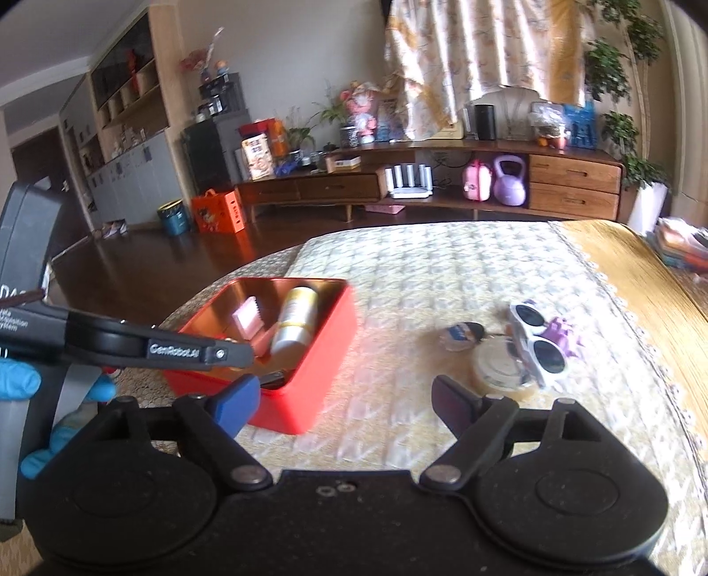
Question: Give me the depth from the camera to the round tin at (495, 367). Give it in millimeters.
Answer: 286mm

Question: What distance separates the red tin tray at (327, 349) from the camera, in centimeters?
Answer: 32.8cm

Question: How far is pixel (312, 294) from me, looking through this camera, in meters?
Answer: 0.409m

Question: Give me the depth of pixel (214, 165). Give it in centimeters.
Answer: 223.5cm

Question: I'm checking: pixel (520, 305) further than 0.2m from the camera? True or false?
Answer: true

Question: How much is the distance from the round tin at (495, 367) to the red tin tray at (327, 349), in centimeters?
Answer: 16.6cm

